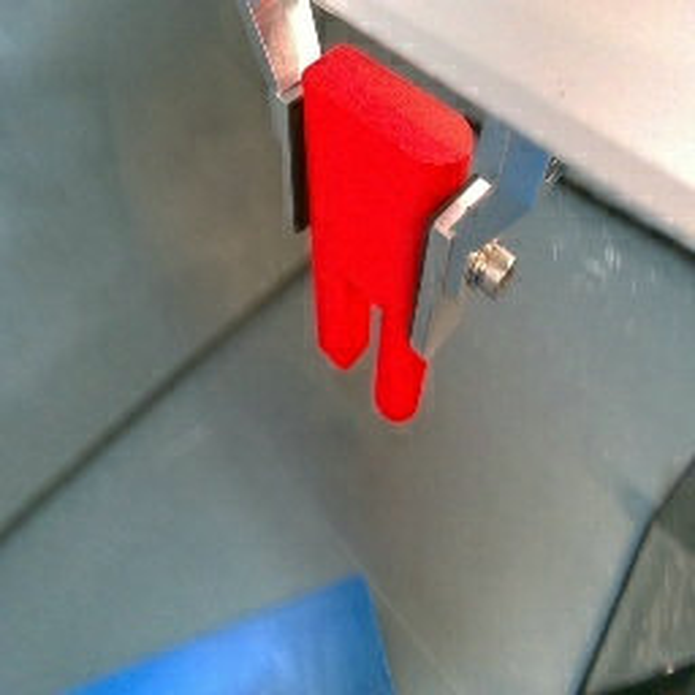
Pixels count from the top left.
Figure out whether the point at 55,509 or the point at 403,642 is nearer the camera. Answer in a sentence.
Answer: Comparing the point at 403,642 and the point at 55,509, the smaller distance from the camera belongs to the point at 403,642.
Please report the distance between the lens and the point at 261,487. (in m) Answer in a sentence.
Answer: The point at 261,487 lies at roughly 0.208 m from the camera.
Depth estimate for the point at 457,666, please. (in m) Answer in a sentence.
Answer: In this image, the depth of the point at 457,666 is roughly 0.170 m.
